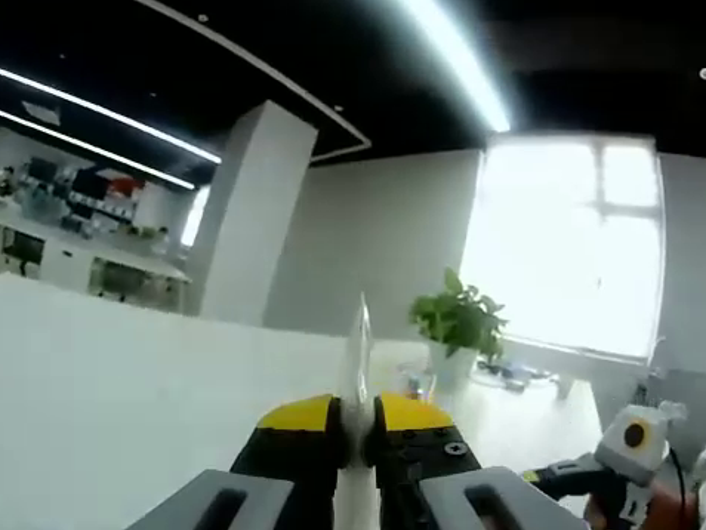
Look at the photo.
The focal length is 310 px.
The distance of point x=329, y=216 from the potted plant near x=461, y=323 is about 281 centimetres.
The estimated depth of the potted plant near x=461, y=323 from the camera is 97 centimetres.
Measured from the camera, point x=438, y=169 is 285 centimetres away.
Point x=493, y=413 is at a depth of 68 centimetres.
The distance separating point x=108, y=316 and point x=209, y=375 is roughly 34 centimetres.
